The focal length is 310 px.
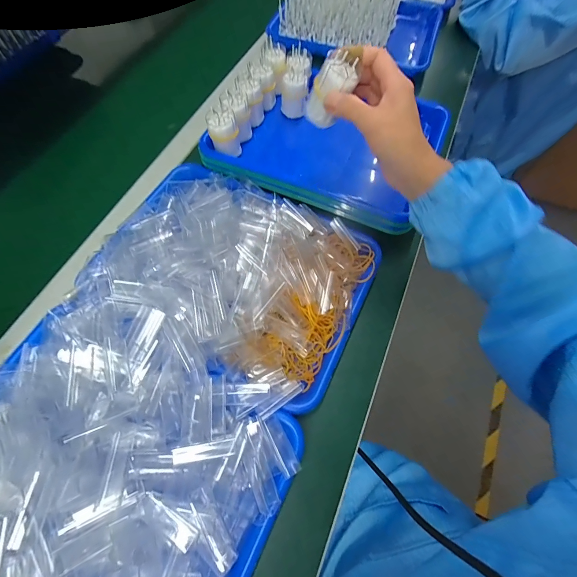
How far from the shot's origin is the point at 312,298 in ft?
1.21

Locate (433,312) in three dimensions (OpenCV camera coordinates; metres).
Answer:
(0.446, 0.073, 0.945)

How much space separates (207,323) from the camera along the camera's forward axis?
1.052 feet

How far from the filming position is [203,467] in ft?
0.94

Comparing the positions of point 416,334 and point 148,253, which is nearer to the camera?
point 148,253

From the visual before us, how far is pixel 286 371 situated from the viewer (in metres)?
0.35

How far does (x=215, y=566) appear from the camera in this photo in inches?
10.26

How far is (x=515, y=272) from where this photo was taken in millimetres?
284

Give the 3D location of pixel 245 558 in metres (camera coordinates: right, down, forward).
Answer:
(-0.039, 0.240, 0.272)

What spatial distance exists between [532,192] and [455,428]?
1.47 metres

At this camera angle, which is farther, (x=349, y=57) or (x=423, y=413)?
(x=423, y=413)

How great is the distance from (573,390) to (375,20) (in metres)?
0.71

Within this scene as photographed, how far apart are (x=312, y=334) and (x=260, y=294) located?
0.08 m

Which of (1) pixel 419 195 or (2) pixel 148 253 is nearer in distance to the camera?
(1) pixel 419 195

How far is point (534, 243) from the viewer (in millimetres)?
273

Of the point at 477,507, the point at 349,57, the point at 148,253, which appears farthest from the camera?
the point at 477,507

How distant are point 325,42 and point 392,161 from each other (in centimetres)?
47.9

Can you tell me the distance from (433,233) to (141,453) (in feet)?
1.15

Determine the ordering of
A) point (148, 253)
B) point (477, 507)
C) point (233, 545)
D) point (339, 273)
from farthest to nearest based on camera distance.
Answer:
point (477, 507)
point (339, 273)
point (148, 253)
point (233, 545)

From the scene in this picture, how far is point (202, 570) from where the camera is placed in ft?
0.84

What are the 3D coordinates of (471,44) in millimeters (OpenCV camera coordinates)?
(399, -534, 671)

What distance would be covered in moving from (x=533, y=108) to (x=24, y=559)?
1.29 m

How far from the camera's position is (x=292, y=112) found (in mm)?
492
